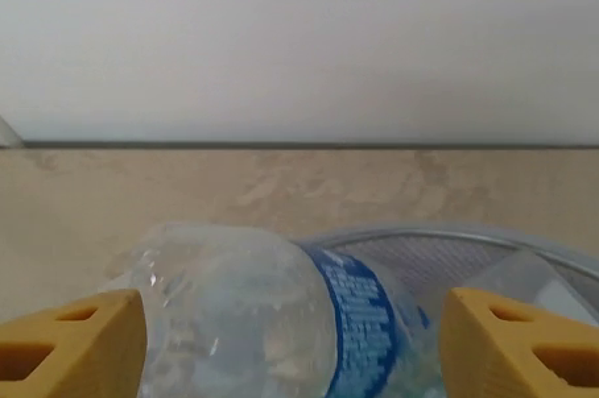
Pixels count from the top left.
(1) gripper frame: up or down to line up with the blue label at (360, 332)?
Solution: Down
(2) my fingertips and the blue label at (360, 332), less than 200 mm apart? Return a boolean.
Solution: True
